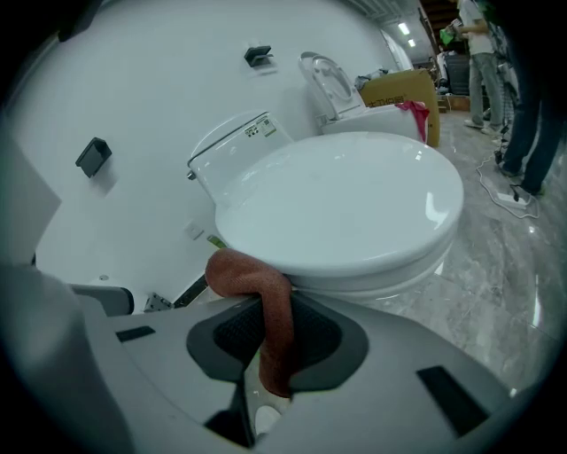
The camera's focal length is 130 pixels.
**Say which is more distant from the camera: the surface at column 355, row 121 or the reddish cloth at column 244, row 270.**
The surface at column 355, row 121

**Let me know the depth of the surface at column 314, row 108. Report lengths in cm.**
Approx. 83.9 centimeters

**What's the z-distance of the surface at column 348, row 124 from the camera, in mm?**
Approx. 632 millimeters

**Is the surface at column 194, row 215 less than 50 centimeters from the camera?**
No

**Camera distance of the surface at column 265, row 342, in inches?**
Approx. 3.5 inches

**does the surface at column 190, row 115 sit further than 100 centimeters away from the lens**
No

